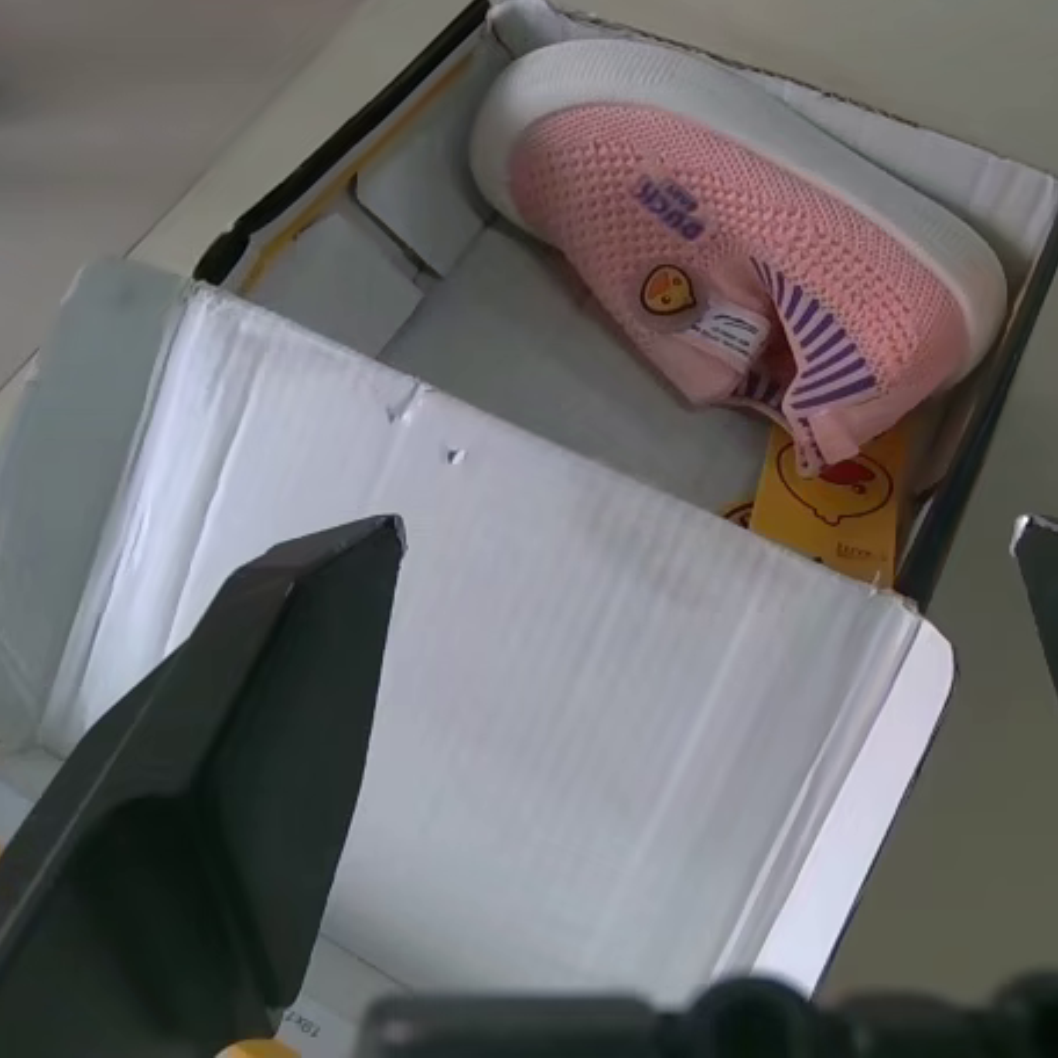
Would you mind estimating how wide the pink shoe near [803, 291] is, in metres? 0.075 metres.
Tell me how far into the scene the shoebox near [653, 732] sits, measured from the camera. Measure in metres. 0.175 metres.
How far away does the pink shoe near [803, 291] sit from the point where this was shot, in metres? 0.240 metres.
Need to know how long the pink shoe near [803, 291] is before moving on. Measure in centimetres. 15.0 centimetres.
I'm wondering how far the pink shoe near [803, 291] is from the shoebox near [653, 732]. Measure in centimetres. 12.6 centimetres.
